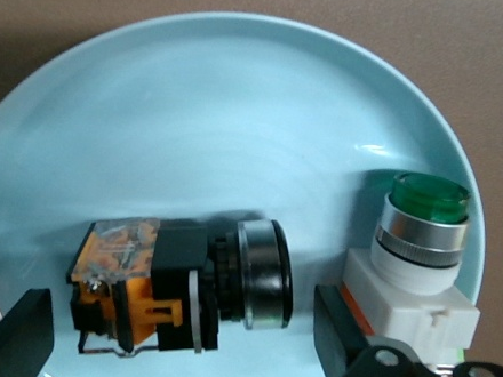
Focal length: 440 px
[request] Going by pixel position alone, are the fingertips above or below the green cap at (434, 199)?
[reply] below
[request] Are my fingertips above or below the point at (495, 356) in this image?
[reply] above
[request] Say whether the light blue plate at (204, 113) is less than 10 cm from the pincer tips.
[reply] yes
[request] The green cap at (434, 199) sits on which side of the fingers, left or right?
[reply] right
